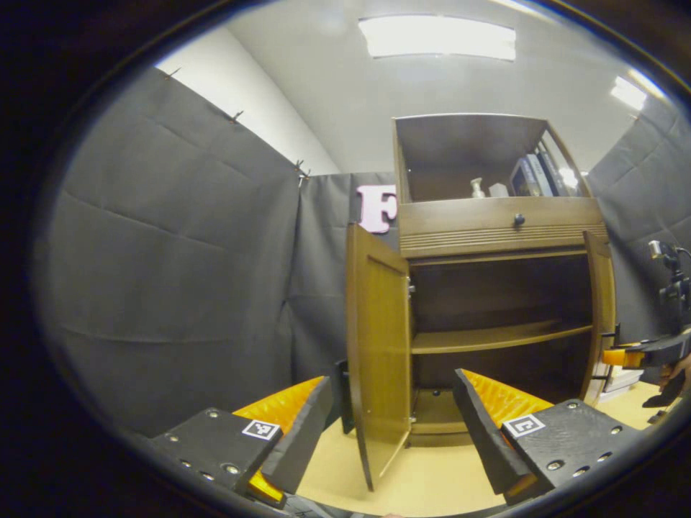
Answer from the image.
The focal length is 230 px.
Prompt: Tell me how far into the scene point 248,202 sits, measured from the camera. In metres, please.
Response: Roughly 1.04 m.

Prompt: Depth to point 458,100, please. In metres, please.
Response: Roughly 1.70 m.

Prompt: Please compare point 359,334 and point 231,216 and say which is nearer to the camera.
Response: Point 359,334.

